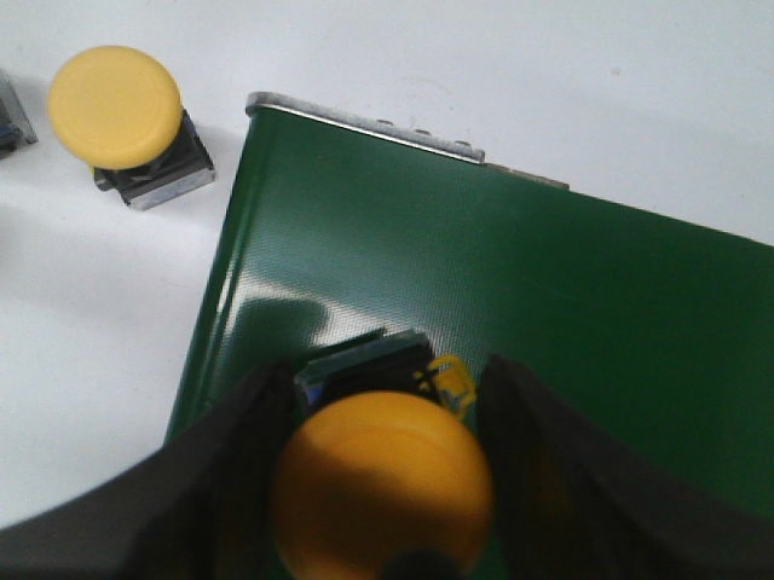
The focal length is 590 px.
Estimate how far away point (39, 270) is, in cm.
24.2
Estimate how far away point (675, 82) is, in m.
0.30
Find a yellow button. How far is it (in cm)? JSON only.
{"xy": [114, 97], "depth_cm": 18.1}
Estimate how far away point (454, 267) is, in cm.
19.9
